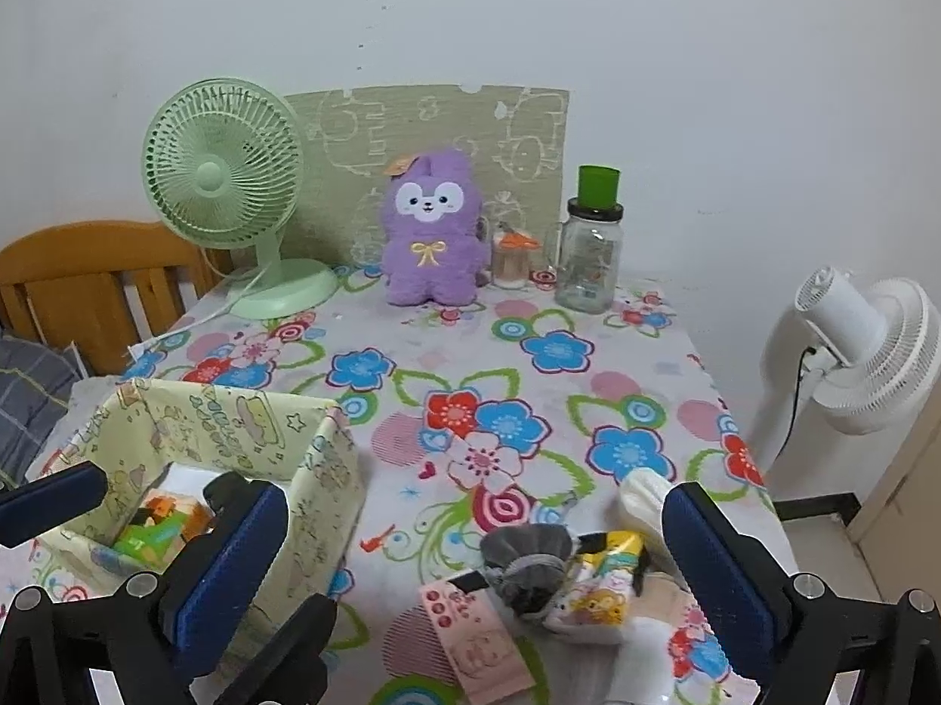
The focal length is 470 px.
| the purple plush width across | 12.3 centimetres |
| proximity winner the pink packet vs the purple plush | The pink packet |
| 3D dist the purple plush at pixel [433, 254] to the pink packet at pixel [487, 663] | 47.8 centimetres |
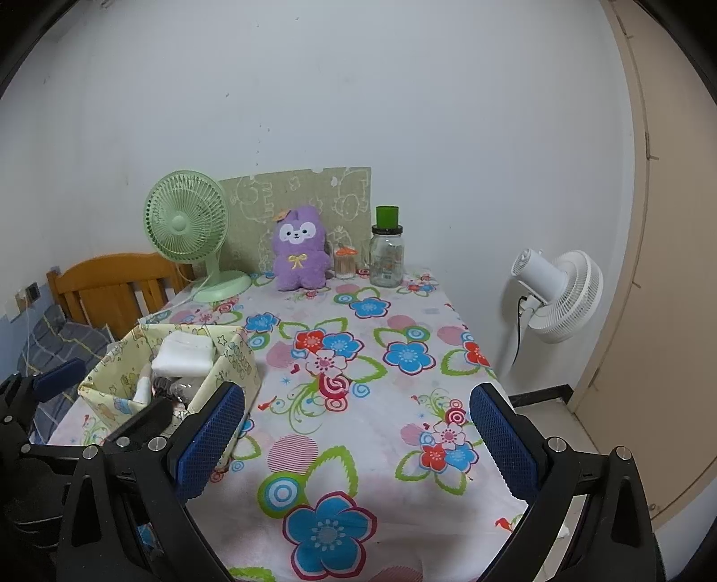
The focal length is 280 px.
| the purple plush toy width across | 12.8 centimetres |
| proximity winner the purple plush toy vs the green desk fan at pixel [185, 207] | The green desk fan |
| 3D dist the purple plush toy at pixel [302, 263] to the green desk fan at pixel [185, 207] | 30.6 centimetres |
